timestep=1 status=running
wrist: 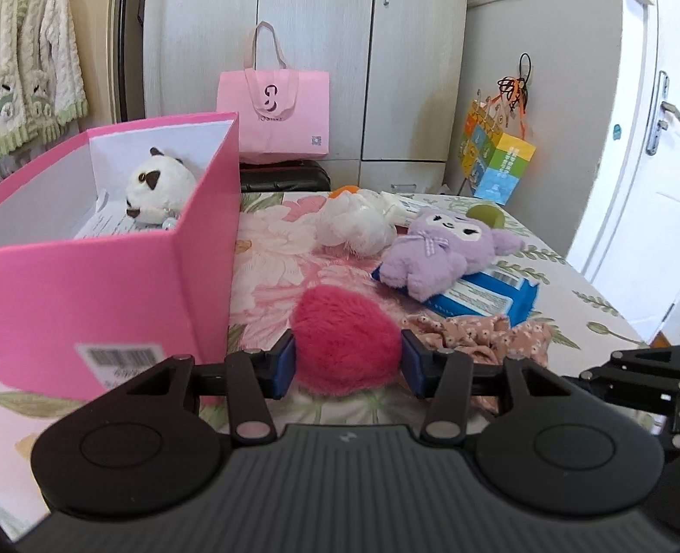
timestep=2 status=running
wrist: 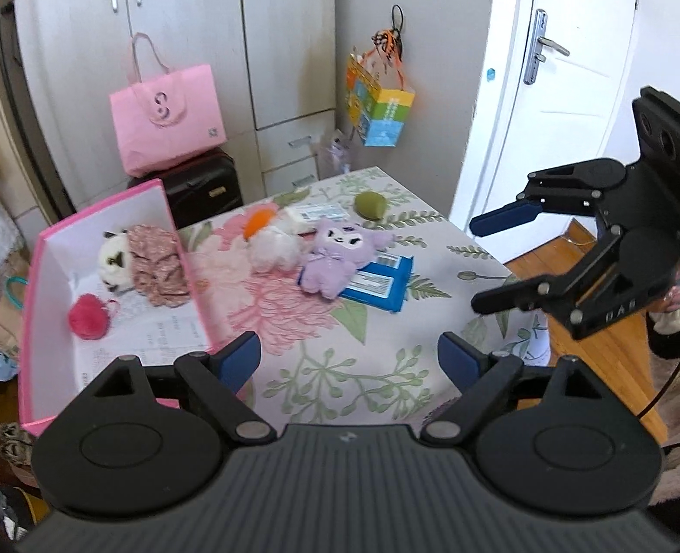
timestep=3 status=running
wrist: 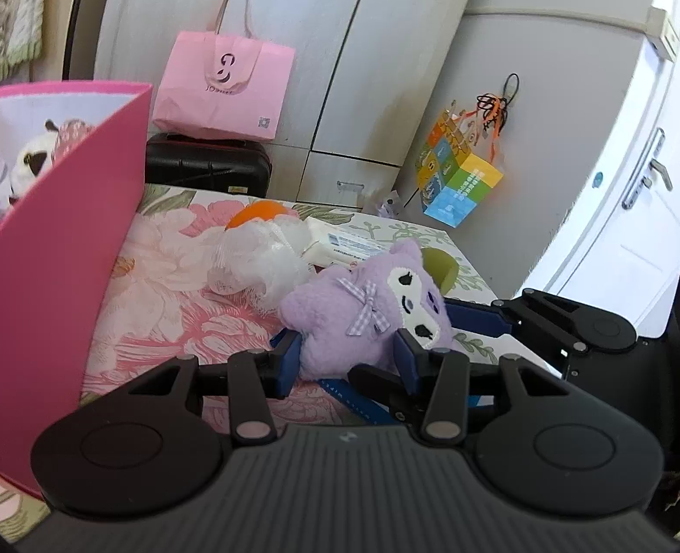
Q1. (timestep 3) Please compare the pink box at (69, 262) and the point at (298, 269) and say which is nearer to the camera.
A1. the pink box at (69, 262)

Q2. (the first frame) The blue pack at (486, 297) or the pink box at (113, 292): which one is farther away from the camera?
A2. the blue pack

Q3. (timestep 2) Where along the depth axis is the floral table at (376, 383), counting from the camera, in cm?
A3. 31.5cm

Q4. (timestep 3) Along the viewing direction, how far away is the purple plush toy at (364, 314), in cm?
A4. 15.9cm

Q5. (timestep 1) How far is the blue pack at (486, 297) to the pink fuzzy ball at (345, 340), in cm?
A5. 14.5cm

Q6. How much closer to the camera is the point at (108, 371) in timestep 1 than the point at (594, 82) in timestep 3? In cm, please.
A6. 27.8cm

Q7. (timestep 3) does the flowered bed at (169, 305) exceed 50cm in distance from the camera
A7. no

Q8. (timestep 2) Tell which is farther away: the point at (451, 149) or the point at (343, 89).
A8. the point at (343, 89)

